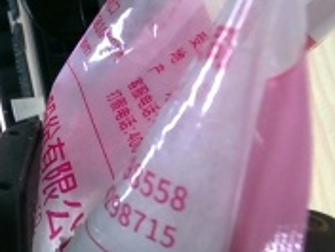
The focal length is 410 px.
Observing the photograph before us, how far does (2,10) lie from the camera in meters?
1.810

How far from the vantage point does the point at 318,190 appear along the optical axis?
369 mm

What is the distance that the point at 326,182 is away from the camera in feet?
1.182

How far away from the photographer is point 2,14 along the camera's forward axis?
1.811 metres

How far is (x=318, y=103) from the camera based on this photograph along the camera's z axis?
352 mm

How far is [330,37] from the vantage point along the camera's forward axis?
331 mm

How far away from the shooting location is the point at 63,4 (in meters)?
1.166
